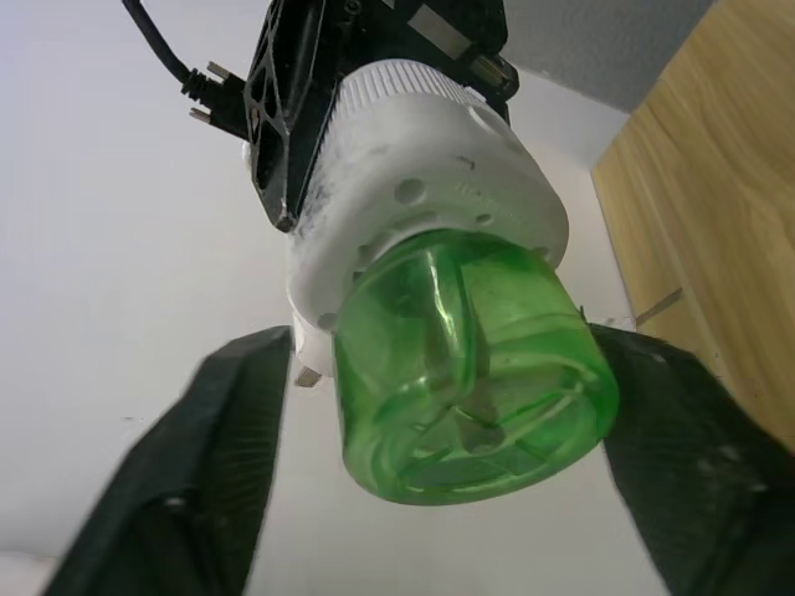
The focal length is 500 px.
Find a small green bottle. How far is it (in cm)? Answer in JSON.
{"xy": [476, 384], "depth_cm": 7.2}
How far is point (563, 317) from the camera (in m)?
0.078
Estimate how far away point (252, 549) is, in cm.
7.3
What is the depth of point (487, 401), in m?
0.075
